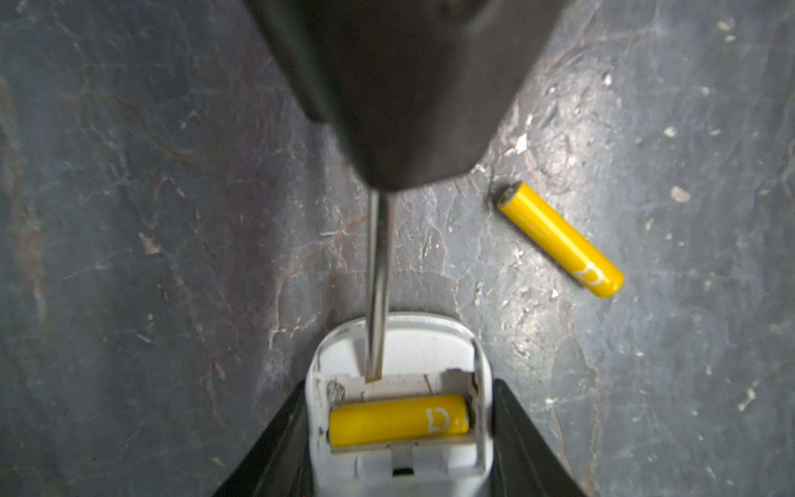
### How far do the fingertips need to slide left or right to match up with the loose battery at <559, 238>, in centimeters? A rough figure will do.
Right by 5 centimeters

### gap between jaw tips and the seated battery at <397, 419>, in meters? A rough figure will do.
~0.01 meters

